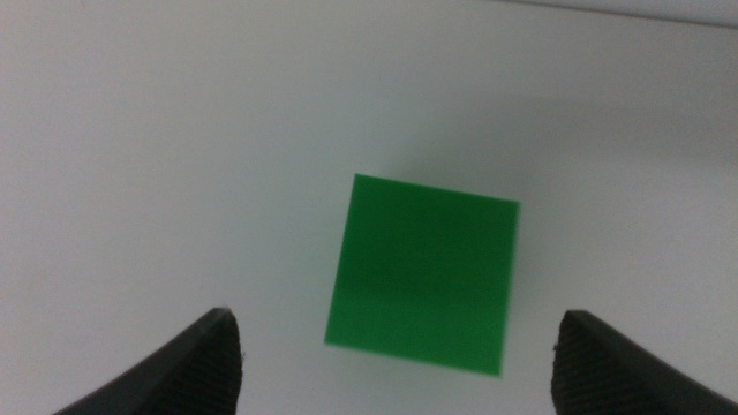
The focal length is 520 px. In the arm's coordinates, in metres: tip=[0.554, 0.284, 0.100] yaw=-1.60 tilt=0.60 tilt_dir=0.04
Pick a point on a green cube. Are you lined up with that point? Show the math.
Green cube: pixel (419, 306)
Spot straight below the gripper: (397, 344)
Error right in the picture: about 0.007 m
Error up in the picture: about 0.010 m
Picture right, in the arm's axes = (cos(yaw), sin(yaw)) = (cos(-1.60), sin(-1.60)) = (-0.029, -1.000)
Picture up, in the arm's axes = (-sin(yaw), cos(yaw)) = (1.000, -0.029)
Move = error right * picture right + error up * picture up = 0.007 * (-0.029, -1.000) + 0.010 * (1.000, -0.029) = (0.010, -0.007) m
Target = tip + move = (0.554, 0.284) + (0.010, -0.007) = (0.564, 0.277) m
Distance to move = sqrt(0.010^2 + (-0.007)^2) = 0.012 m
Lined up (within 0.02 m)? 0.012 < 0.02, so yes
